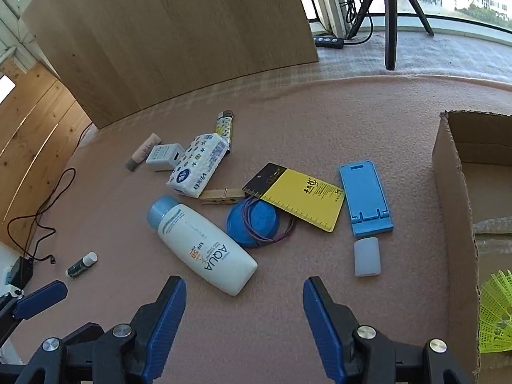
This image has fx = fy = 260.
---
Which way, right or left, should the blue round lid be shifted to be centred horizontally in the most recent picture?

Right

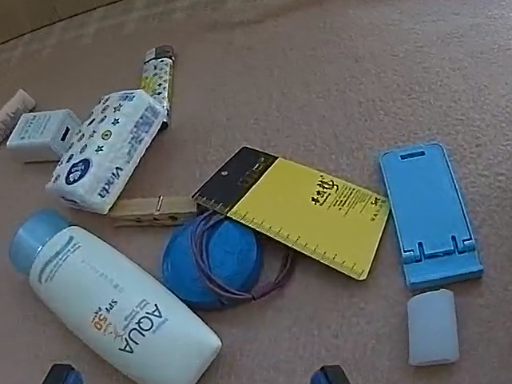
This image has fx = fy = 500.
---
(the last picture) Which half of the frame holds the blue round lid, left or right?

Left

